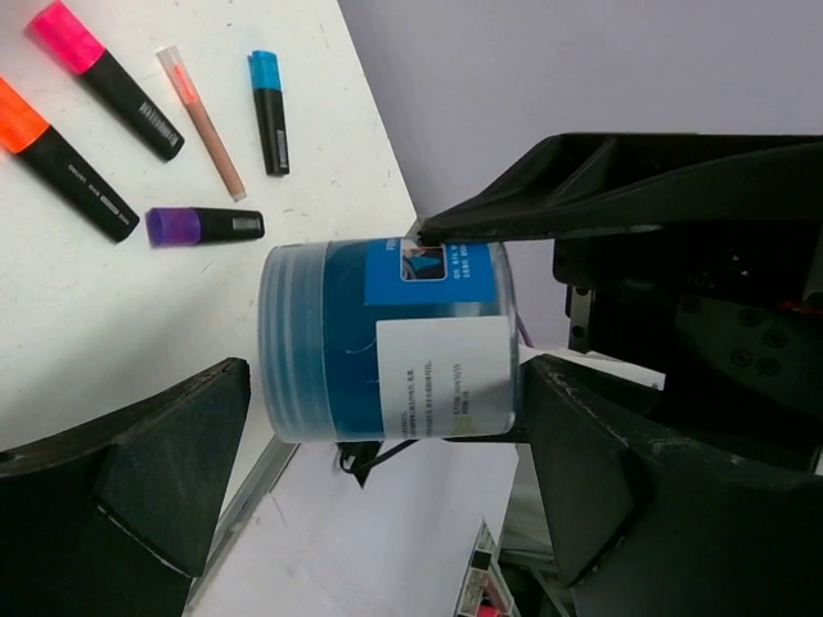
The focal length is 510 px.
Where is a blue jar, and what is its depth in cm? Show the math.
Position in the image: (390, 337)
Opposite edges: (259, 344), (515, 333)
Span in the image = √((515 − 259)² + (344 − 333)²) = 256 px
Actual span ≈ 7.0 cm
Depth = focal length × actual span / span in the image = 510 × 7.0 / 256 = 13.9 cm
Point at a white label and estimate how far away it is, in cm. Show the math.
Position in the image: (446, 386)
Opposite edges: (379, 380), (509, 375)
Span in the image = √((509 − 379)² + (380 − 375)²) = 130 px
Actual span ≈ 3.5 cm
Depth = focal length × actual span / span in the image = 510 × 3.5 / 130 = 13.7 cm
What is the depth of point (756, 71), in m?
0.51
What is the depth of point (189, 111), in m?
0.38
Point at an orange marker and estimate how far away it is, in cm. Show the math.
Position in the image: (30, 138)
Opposite edges: (42, 179), (72, 147)
Span in the image = √((72 − 42)² + (179 − 147)²) = 44 px
Actual span ≈ 2.5 cm
Depth = focal length × actual span / span in the image = 510 × 2.5 / 44 = 29.0 cm
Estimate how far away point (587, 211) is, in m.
0.14
